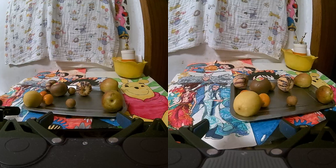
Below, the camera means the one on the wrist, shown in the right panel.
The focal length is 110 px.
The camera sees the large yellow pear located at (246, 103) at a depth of 205 mm.
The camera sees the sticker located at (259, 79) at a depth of 309 mm.
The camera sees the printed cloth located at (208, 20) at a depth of 443 mm.
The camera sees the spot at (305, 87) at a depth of 380 mm.
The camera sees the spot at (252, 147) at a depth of 162 mm.
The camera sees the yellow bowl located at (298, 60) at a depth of 528 mm.
